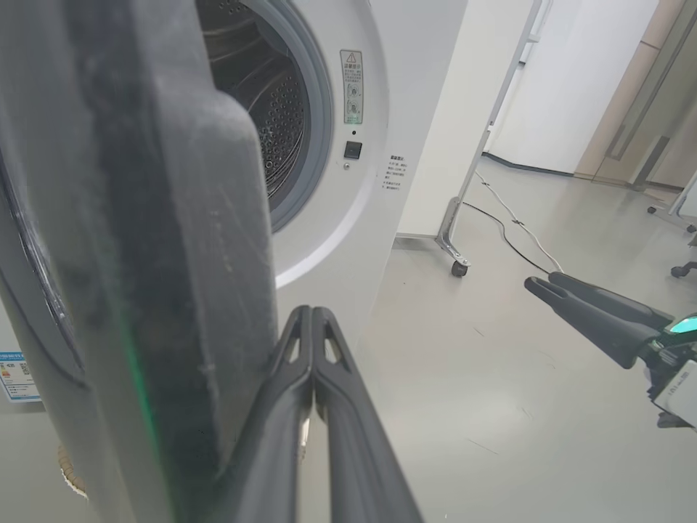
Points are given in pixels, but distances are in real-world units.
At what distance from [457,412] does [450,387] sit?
0.240 ft

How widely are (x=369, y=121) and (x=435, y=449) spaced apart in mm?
627

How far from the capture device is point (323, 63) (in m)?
0.390

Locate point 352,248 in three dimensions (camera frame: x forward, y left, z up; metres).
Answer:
(0.515, -0.005, 0.019)

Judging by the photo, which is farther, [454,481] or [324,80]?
[454,481]

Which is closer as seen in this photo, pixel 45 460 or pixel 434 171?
pixel 45 460

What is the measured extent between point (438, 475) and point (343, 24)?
2.392ft

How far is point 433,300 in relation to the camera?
1.209 meters

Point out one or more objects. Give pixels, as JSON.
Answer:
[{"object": "wheeled stand leg", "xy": [455, 255]}, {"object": "floor cable", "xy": [524, 227]}]

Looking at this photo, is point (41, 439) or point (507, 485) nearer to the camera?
point (41, 439)

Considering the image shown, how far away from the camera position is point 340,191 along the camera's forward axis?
0.477 m

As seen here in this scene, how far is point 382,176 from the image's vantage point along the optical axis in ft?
1.554

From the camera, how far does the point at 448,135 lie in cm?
114.2

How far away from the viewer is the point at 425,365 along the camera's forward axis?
923mm

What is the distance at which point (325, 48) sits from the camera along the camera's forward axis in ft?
1.256

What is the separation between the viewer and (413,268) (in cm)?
135.6

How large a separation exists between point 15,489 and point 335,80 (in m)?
0.628

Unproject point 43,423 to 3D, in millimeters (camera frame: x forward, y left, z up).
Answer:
(442, 439, -235)
